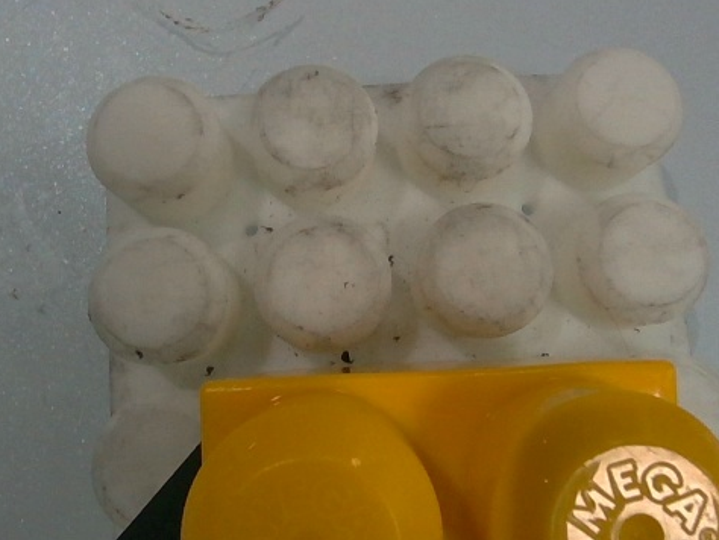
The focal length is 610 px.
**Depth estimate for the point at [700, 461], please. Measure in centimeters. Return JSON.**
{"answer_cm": 6.0}

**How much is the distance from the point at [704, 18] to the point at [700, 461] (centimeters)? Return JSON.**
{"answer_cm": 13.2}

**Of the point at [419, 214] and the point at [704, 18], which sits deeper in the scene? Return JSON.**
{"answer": "point at [704, 18]"}

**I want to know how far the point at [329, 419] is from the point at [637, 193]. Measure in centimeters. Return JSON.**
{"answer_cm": 7.6}

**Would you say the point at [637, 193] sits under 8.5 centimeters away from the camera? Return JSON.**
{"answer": false}

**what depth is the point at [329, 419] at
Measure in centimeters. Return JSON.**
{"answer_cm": 6.1}

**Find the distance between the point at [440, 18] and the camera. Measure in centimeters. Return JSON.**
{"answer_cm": 14.9}

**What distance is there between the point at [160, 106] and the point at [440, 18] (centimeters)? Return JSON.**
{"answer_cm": 7.6}

